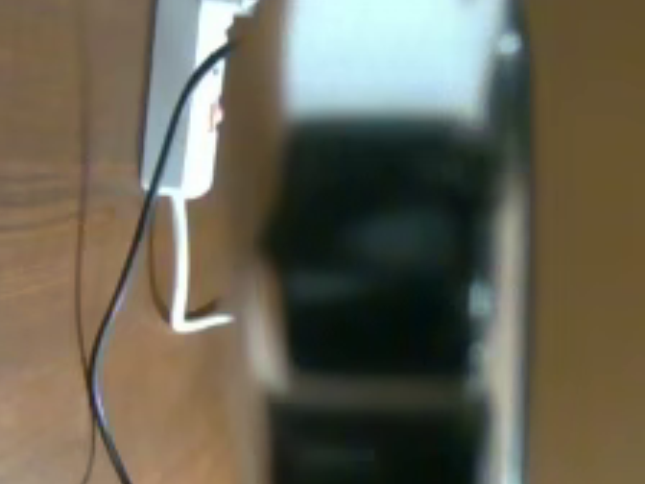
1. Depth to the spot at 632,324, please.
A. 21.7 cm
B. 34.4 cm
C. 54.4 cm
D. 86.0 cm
D. 86.0 cm
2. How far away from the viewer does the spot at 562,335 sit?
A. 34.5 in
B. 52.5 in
A. 34.5 in
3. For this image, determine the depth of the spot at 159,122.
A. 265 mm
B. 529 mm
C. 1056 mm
B. 529 mm
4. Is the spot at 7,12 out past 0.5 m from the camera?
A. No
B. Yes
A. No
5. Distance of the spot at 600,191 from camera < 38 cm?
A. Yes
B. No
B. No
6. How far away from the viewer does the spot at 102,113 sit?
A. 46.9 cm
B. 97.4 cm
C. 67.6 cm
A. 46.9 cm
